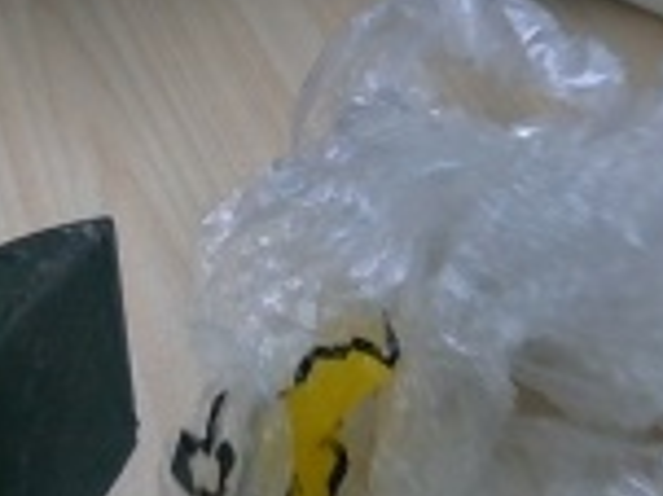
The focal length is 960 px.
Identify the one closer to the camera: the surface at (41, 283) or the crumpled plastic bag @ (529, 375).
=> The surface at (41, 283).
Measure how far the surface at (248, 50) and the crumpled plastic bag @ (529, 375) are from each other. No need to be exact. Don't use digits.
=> Four inches.
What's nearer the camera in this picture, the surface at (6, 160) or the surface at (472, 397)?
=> The surface at (472, 397).
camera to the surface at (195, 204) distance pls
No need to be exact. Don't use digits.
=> Seven inches.
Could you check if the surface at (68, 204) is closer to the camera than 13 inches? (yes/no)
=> Yes.
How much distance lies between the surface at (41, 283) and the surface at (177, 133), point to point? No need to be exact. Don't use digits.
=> Five inches.
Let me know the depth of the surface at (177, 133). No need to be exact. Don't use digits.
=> Eight inches.
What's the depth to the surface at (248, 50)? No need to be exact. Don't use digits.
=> Eight inches.
